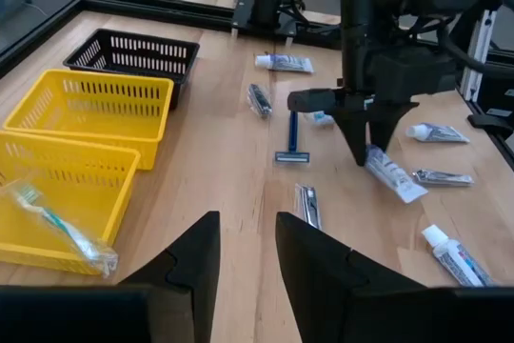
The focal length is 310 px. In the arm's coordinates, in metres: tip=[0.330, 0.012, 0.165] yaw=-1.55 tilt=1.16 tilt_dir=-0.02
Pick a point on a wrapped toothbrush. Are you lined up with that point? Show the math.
Wrapped toothbrush: pixel (62, 227)
Where the gripper would land if it went straight down: below the picture
Error right in the picture ≈ -0.119 m
Error up in the picture ≈ 0.074 m
Picture right, in the arm's axes = (cos(yaw), sin(yaw)) = (cos(-1.55), sin(-1.55)) = (0.021, -1.000)
Picture up, in the arm's axes = (-sin(yaw), cos(yaw)) = (1.000, 0.021)
Move = error right × picture right + error up × picture up = -0.119 × (0.021, -1.000) + 0.074 × (1.000, 0.021) = (0.072, 0.121) m
Goal = tip + move = (0.330, 0.012) + (0.072, 0.121) = (0.402, 0.133) m
Distance to move = √(0.072² + 0.121²) = 0.141 m
Lined up (within 0.02 m)? 0.141 ≥ 0.02, so no
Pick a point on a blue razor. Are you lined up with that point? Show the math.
Blue razor: pixel (294, 138)
Where the gripper would land if it went straight down: below the picture
Error right in the picture ≈ 0.099 m
Error up in the picture ≈ 0.257 m
Picture right, in the arm's axes = (cos(yaw), sin(yaw)) = (cos(-1.55), sin(-1.55)) = (0.021, -1.000)
Picture up, in the arm's axes = (-sin(yaw), cos(yaw)) = (1.000, 0.021)
Move = error right × picture right + error up × picture up = 0.099 × (0.021, -1.000) + 0.257 × (1.000, 0.021) = (0.259, -0.094) m
Goal = tip + move = (0.330, 0.012) + (0.259, -0.094) = (0.589, -0.082) m
Distance to move = √(0.259² + (-0.094)²) = 0.276 m
Lined up (within 0.02 m)? 0.276 ≥ 0.02, so no
